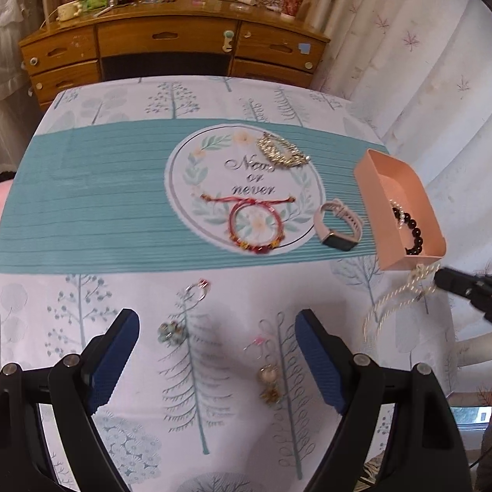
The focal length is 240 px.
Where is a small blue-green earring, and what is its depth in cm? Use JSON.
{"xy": [171, 333], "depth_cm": 20.0}
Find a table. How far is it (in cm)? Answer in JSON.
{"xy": [77, 218], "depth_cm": 23.2}
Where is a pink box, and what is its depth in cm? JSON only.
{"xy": [372, 194], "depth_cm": 27.6}
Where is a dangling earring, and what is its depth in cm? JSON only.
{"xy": [269, 373], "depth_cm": 19.3}
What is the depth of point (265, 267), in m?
0.24
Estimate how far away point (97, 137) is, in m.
0.28
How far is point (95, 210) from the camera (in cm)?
23.8
